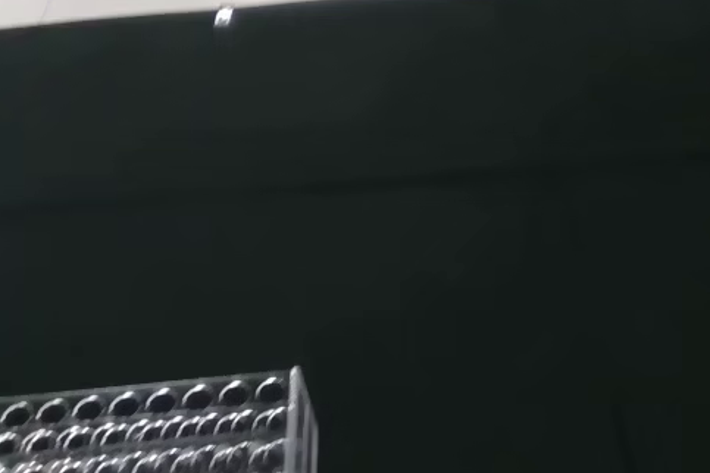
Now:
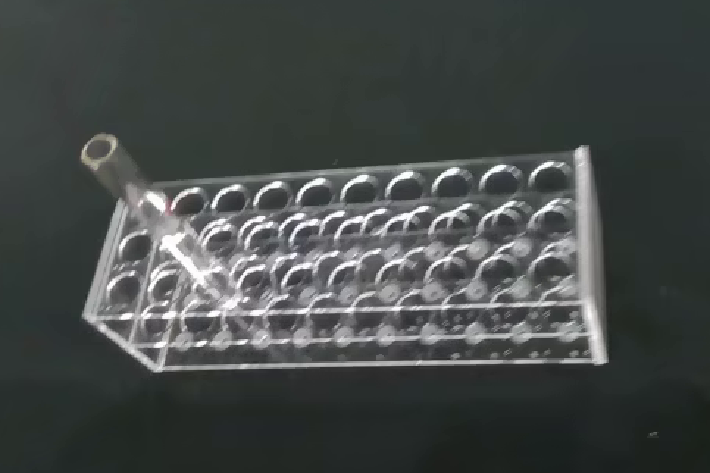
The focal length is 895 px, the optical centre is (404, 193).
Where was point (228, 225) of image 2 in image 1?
[13, 435]
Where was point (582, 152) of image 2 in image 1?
[295, 370]
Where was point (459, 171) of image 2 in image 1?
[204, 387]
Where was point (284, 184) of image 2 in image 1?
[63, 400]
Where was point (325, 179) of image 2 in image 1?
[97, 396]
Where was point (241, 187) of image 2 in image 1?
[27, 404]
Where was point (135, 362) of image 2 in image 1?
out of view
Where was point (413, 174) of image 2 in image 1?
[169, 390]
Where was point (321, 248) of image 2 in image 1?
[90, 453]
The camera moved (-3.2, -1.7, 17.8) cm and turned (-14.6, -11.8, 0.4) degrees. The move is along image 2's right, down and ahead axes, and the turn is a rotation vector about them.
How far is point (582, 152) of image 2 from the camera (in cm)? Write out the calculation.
In image 1: (295, 370)
Lens distortion: small
Corrected for the turn = (295, 370) rotated by (14.6, 11.8, -0.4) degrees = (482, 139)
Disparity in x = 482 - 582 = -100 px
Pixels from centre = 482 - 404 = 78 px
Depth = (focal length × move right - pixels from centre × move ahead) / disparity = (895 × (-3.2) - 78 × 17.8) / (-100) = (-2864 - 1388.4) / (-100) = -4252.4 / (-100) = 42.5 cm
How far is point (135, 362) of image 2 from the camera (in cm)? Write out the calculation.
In image 1: out of view, so can't triangulate
Depth by eye ≈ 51.2 cm
